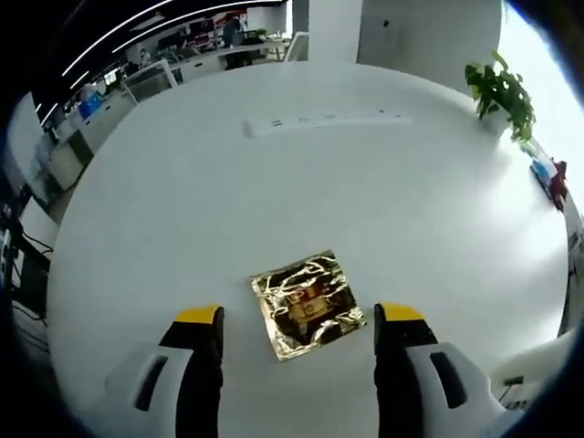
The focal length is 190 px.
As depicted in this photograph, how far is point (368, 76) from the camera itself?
0.498 metres

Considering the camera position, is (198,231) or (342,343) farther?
(198,231)

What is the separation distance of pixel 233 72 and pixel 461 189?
75.8 cm

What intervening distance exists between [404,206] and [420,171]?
0.076 metres

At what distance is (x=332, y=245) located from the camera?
0.150m

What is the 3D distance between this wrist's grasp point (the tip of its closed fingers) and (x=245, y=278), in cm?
3.7

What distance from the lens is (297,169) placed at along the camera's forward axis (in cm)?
20.1

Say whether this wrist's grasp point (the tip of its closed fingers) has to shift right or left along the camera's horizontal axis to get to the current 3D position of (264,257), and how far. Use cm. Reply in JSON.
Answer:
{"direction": "left", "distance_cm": 2.2}

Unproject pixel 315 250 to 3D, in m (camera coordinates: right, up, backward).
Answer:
(0.015, -0.024, -0.148)

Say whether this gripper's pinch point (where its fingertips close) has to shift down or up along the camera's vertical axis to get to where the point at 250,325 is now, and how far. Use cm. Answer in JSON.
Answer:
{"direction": "down", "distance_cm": 2.3}

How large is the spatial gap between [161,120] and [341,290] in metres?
0.480

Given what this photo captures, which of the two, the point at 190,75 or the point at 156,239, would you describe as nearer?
the point at 156,239

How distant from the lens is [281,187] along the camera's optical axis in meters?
0.186

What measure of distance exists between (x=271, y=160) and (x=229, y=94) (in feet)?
0.985

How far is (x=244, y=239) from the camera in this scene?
6.07 inches

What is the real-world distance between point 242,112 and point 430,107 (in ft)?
1.611

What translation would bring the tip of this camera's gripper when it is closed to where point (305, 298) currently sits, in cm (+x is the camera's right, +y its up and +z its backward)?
(0.9, -0.4, -0.1)

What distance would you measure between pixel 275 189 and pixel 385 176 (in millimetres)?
122

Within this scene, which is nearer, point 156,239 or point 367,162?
point 156,239

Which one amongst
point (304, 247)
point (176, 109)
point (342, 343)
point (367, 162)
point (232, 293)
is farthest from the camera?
point (176, 109)

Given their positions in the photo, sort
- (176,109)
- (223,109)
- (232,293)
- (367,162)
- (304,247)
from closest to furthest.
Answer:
(232,293)
(304,247)
(367,162)
(223,109)
(176,109)

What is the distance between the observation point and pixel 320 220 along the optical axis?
16.4cm

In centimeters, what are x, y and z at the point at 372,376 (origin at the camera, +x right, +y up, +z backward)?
(5.2, -10.7, -9.1)

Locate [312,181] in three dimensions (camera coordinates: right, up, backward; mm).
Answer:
(16, 38, -190)

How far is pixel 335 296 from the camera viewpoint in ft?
0.412

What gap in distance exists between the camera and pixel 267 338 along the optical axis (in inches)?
4.36

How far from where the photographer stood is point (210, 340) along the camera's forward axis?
69 mm
